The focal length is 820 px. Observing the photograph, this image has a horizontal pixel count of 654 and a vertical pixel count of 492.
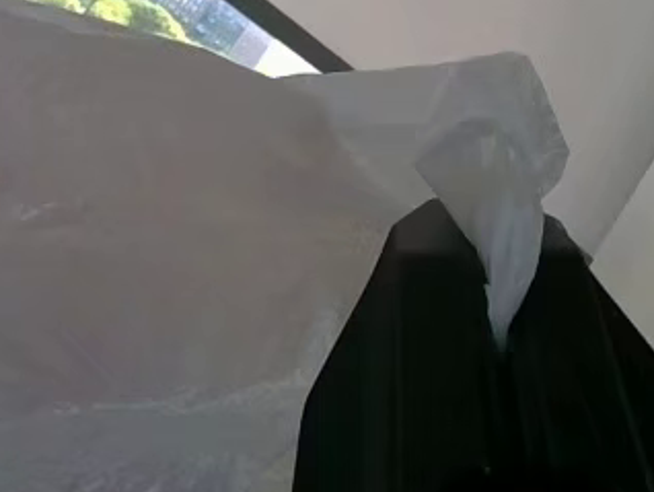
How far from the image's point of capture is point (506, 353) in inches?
2.74

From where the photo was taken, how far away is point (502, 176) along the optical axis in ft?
0.260

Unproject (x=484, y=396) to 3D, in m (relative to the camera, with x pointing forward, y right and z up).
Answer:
(0.066, 0.013, -0.012)

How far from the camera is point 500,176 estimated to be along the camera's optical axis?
0.260 feet

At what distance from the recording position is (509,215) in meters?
0.077

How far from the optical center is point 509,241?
0.075 m

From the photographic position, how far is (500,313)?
0.071 metres

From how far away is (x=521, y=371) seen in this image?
67 millimetres

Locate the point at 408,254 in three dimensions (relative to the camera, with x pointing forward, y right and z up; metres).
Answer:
(0.077, 0.008, -0.001)

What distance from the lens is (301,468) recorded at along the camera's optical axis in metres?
0.069

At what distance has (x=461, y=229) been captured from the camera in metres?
0.080

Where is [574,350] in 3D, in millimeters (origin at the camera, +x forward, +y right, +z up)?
(67, 20, -9)
